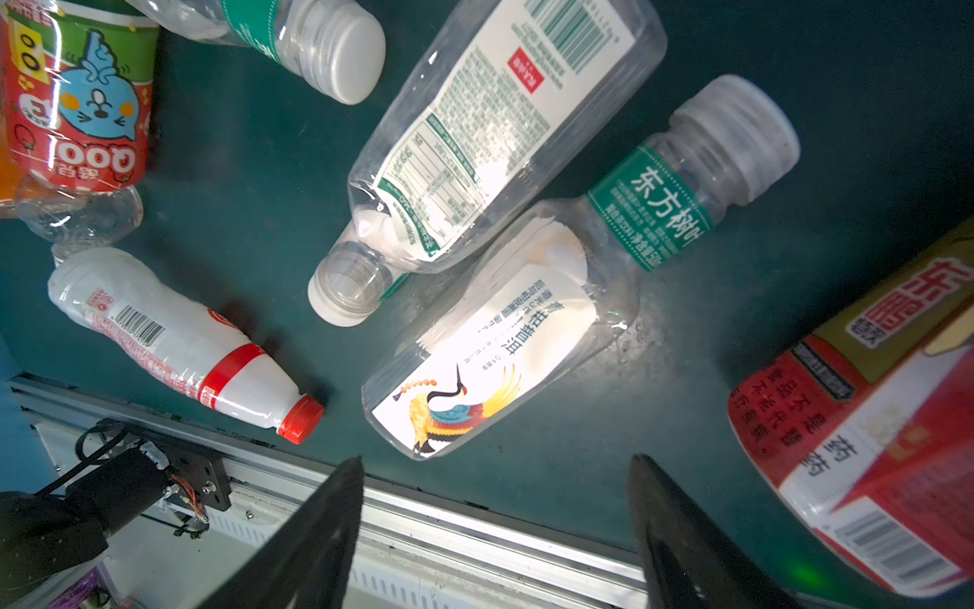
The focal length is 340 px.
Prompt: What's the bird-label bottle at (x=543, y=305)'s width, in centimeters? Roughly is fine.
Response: Something like 6 centimeters.

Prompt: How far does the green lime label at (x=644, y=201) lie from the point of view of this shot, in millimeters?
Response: Roughly 120 millimeters.

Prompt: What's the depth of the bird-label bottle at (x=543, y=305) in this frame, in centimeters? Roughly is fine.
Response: The bird-label bottle at (x=543, y=305) sits about 13 centimeters away.

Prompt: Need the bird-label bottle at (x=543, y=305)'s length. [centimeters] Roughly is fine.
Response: I make the bird-label bottle at (x=543, y=305) about 20 centimeters.

